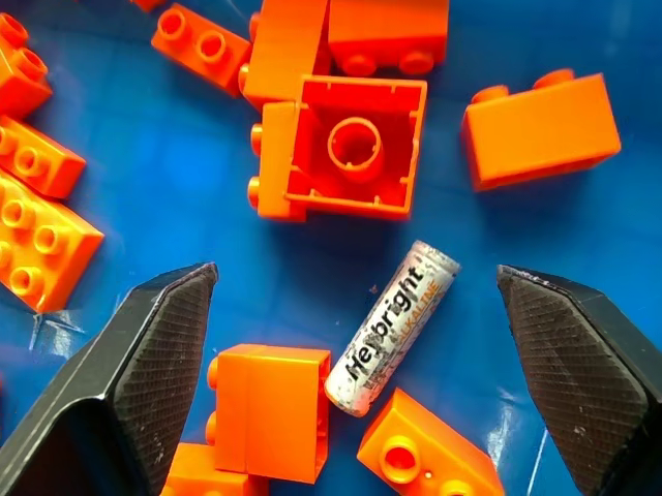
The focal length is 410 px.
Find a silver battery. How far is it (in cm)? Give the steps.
Pixel: (426, 273)
Endpoints: (339, 407), (440, 252)
Span in the image = √((440 - 339)² + (407 - 252)²) = 185 px
Real span ≈ 4.9 cm
Distance from the camera = focal length × real span / span in the image = 410 × 4.9 / 185 = 10.9 cm
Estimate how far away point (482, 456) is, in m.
0.11
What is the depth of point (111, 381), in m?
0.06
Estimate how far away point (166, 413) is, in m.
0.07
